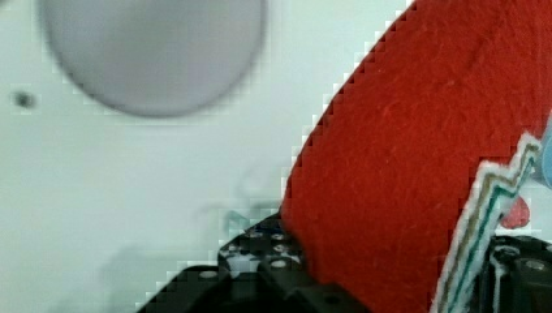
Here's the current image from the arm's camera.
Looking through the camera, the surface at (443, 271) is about 5 inches away.
